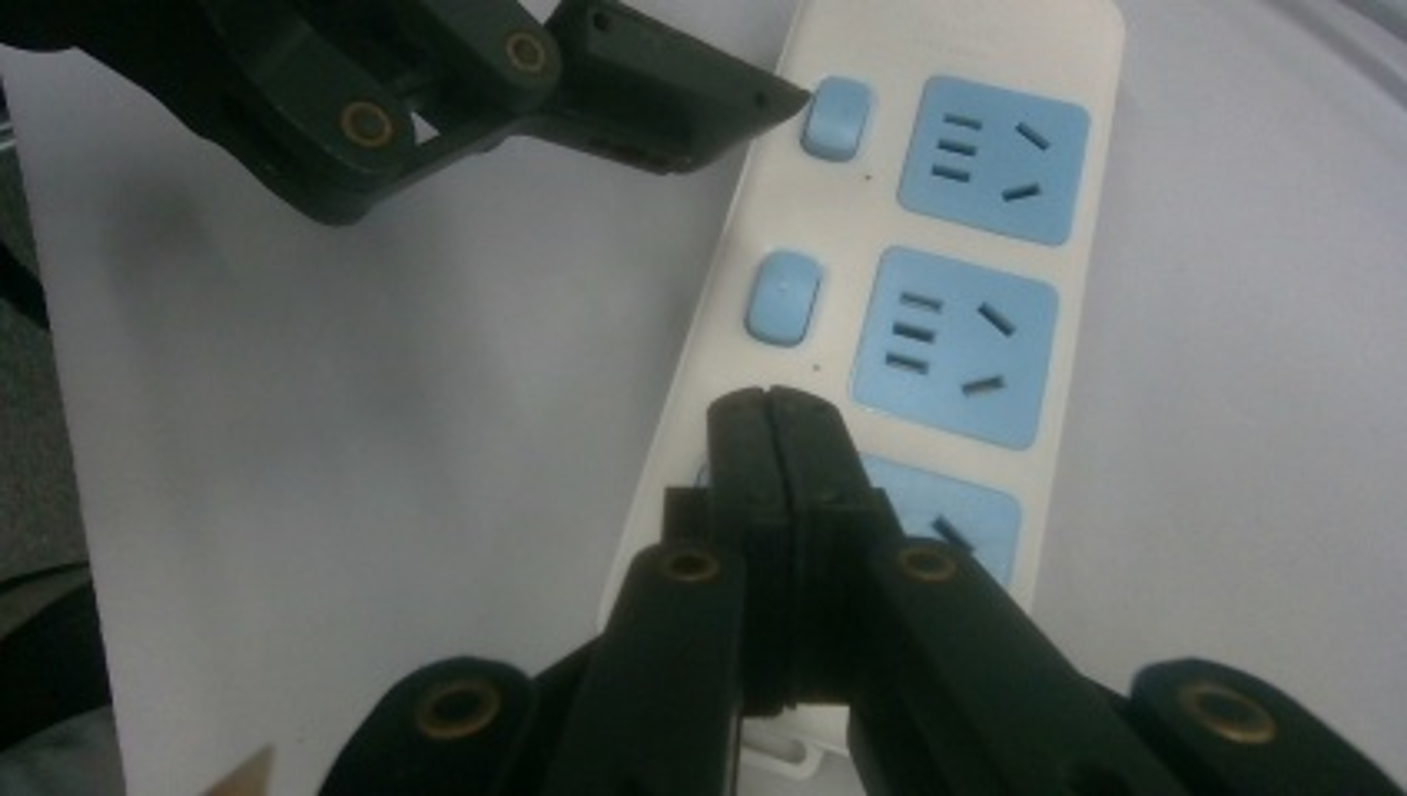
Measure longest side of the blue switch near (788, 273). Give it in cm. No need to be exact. About 2cm
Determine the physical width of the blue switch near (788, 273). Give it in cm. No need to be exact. About 1cm
